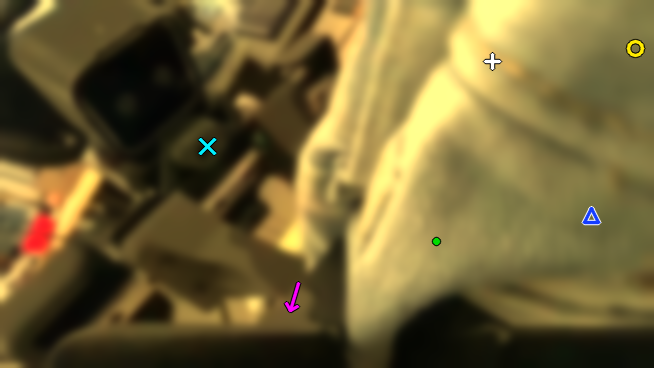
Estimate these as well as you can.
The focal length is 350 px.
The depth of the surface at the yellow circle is 0.061 metres.
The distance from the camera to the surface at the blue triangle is 0.064 metres.
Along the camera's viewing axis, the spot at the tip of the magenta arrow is 0.061 metres out.
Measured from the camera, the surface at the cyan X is 0.160 metres away.
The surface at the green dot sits 0.066 metres from the camera.
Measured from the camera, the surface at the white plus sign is 0.067 metres away.
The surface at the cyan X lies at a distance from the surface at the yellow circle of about 0.146 metres.
